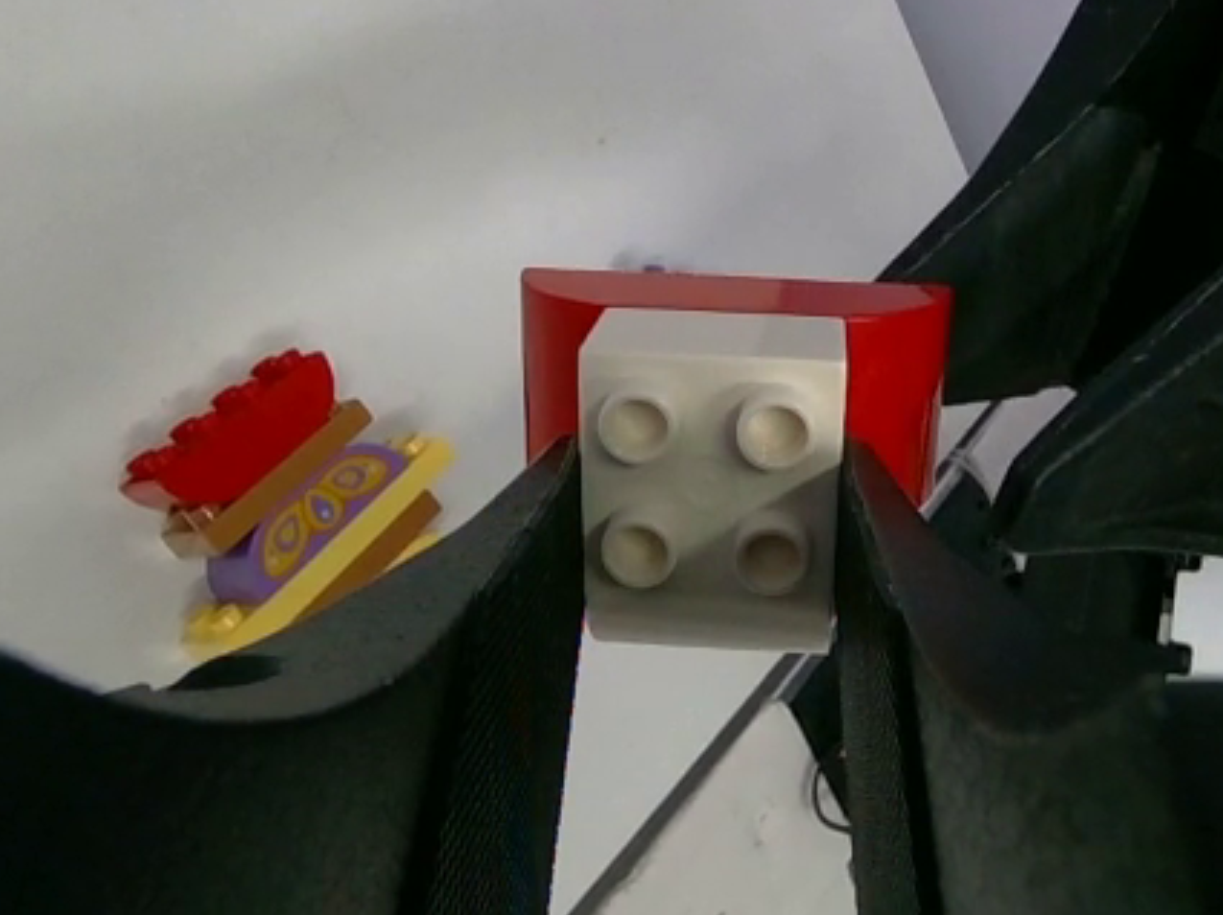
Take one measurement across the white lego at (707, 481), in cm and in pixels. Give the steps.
True span ≈ 4.2 cm
Edge pixels: (700, 644), (715, 313)
Span in the image = √((715 - 700)² + (644 - 313)²) = 331 px
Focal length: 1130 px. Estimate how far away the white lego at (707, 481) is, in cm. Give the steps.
Depth = focal length · true span / span in the image = 1130 · 4.2 / 331 = 14.3 cm
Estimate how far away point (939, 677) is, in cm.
7.1
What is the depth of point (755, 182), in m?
0.56
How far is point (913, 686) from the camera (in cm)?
7.2
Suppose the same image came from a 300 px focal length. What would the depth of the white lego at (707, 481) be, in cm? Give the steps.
Depth = focal length · true span / span in the image = 300 · 4.2 / 331 = 3.8 cm
